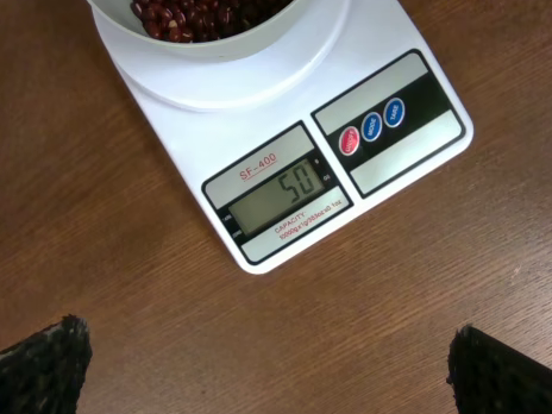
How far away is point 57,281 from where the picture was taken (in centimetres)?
24.6

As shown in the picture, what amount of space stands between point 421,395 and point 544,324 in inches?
3.18

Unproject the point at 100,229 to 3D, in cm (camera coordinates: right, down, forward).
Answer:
(-11.1, 1.4, 24.4)

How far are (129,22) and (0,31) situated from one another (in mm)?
140

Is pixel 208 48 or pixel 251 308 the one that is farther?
pixel 251 308

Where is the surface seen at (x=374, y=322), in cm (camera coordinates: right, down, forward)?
(5.8, 6.8, 22.6)

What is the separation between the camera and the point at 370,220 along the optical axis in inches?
8.99

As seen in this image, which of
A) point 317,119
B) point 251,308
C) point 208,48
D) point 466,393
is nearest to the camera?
point 466,393

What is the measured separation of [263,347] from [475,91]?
0.647 feet

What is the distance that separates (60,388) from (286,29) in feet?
0.531

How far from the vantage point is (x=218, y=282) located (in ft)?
0.774

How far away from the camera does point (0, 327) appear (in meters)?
0.249

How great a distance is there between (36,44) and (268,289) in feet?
0.722

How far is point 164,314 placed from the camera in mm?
239

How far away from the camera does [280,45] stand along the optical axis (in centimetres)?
20.0

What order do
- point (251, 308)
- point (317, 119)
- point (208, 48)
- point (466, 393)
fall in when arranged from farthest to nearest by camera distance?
point (251, 308) → point (317, 119) → point (208, 48) → point (466, 393)

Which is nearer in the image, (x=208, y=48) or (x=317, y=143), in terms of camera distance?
(x=208, y=48)

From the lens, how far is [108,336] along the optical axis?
0.792ft

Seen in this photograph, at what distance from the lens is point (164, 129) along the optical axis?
218 mm

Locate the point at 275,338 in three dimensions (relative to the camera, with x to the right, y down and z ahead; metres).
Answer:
(0.000, 0.079, 0.232)

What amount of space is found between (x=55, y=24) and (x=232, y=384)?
25.7 centimetres

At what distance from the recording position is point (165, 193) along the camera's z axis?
241 mm

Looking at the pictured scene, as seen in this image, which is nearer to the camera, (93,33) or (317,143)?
(317,143)
